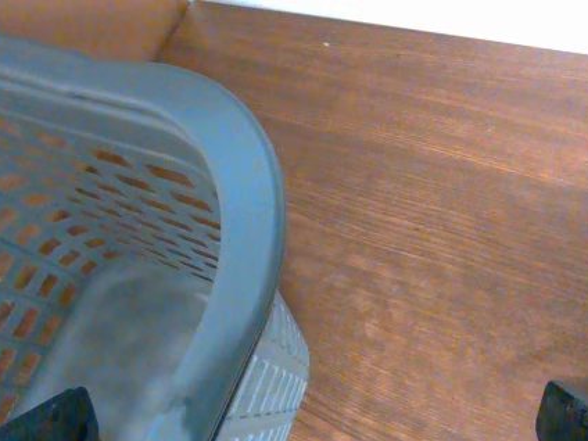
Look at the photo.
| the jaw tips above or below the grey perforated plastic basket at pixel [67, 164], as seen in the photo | below |
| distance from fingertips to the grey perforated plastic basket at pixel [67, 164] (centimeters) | 22 |
